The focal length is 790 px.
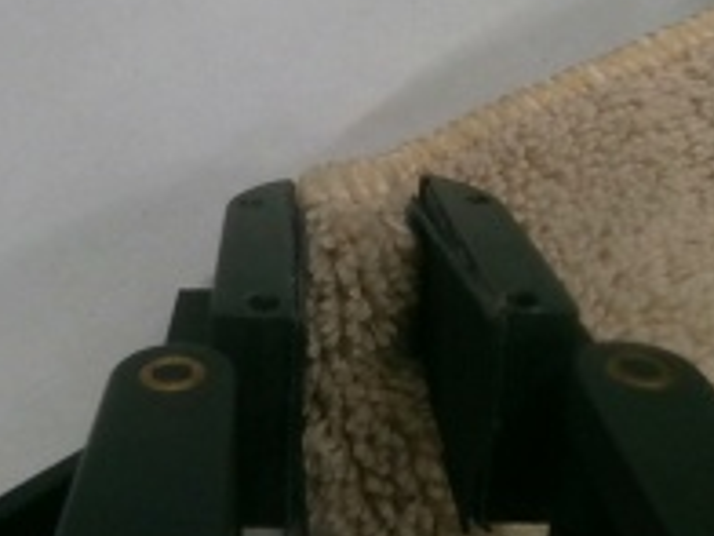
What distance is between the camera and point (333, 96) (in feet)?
0.405

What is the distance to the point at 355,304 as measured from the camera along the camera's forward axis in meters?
0.089

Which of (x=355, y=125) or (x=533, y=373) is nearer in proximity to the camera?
(x=533, y=373)

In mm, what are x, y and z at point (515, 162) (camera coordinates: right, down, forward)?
(20, -13, 101)

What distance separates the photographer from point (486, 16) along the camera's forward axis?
0.138 meters

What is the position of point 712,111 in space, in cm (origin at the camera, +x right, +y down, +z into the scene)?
(4.5, -2.0, 10.5)

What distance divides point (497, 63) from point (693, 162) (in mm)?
42

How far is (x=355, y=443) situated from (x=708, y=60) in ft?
0.218

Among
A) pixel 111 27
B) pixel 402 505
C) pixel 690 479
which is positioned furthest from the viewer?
pixel 111 27

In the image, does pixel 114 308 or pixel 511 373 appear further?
pixel 114 308

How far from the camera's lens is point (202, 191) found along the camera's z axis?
11.2cm

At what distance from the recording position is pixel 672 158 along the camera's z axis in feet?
0.341

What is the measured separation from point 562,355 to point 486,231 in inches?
0.68

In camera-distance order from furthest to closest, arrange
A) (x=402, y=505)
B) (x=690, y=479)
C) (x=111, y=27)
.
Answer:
(x=111, y=27) → (x=402, y=505) → (x=690, y=479)

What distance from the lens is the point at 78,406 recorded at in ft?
0.323

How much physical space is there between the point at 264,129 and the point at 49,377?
47mm

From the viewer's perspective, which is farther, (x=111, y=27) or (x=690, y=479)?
(x=111, y=27)

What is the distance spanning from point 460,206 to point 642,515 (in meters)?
0.040

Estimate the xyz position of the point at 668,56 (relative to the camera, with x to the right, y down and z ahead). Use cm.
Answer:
(3.9, -2.7, 10.3)

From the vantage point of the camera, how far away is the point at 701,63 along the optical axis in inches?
4.09

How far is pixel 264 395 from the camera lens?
0.070 meters

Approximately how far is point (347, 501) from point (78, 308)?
0.144 ft

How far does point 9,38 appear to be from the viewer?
0.109 m
